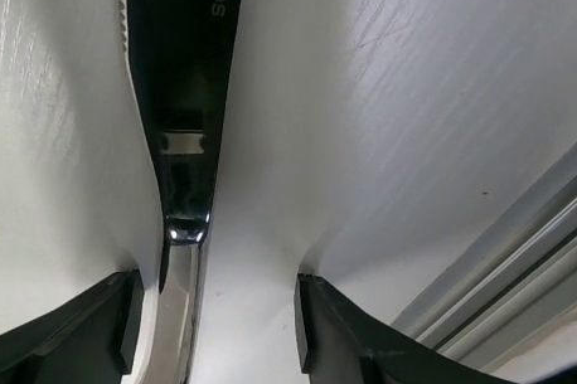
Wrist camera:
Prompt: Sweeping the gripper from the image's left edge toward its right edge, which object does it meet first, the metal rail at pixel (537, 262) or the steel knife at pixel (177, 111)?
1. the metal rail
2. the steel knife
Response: 2. the steel knife

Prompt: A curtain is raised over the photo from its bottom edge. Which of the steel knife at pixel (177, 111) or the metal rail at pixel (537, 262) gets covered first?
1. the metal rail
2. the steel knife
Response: 1. the metal rail

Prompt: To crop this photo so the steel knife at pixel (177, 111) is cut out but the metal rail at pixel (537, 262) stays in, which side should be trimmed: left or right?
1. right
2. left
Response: 2. left

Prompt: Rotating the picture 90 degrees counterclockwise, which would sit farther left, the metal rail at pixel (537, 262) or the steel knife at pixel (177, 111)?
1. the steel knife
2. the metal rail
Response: 1. the steel knife

